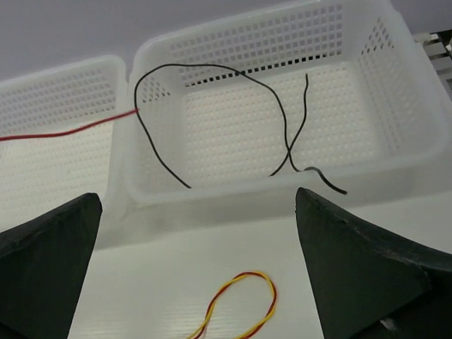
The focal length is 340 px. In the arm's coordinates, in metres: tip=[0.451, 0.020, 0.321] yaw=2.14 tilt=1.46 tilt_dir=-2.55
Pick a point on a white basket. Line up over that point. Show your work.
White basket: pixel (215, 124)
Spot straight below the gripper: (271, 307)
Gap right in the image ≈ -0.054 m
Gap up in the image ≈ 0.260 m
Image right, in the arm's axes = (cos(yaw), sin(yaw)) = (cos(2.14), sin(2.14)) = (-0.539, 0.842)
Image up, in the arm's axes = (-sin(yaw), cos(yaw)) = (-0.842, -0.539)
Move = gap right × image right + gap up × image up = -0.054 × (-0.539, 0.842) + 0.260 × (-0.842, -0.539) = (-0.190, -0.186) m
Target = tip + move = (0.451, 0.020) + (-0.190, -0.186) = (0.261, -0.166) m
Distance to move = √((-0.190)² + (-0.186)²) = 0.266 m
Lined up to begin with (within 0.02 m)? 0.266 ≥ 0.02, so no
